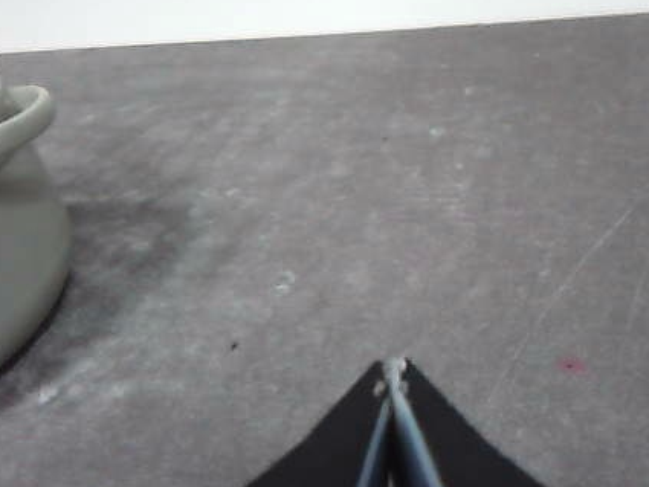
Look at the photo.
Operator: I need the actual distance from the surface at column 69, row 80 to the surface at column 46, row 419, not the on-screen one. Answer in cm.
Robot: 54.1 cm
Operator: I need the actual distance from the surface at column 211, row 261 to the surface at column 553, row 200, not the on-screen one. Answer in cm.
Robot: 20.7 cm
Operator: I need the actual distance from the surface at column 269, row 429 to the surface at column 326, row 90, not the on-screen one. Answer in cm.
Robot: 40.1 cm
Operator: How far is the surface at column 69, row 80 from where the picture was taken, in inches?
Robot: 30.5 in
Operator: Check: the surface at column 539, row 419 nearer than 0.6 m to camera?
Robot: yes
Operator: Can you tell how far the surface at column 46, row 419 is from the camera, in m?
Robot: 0.322 m
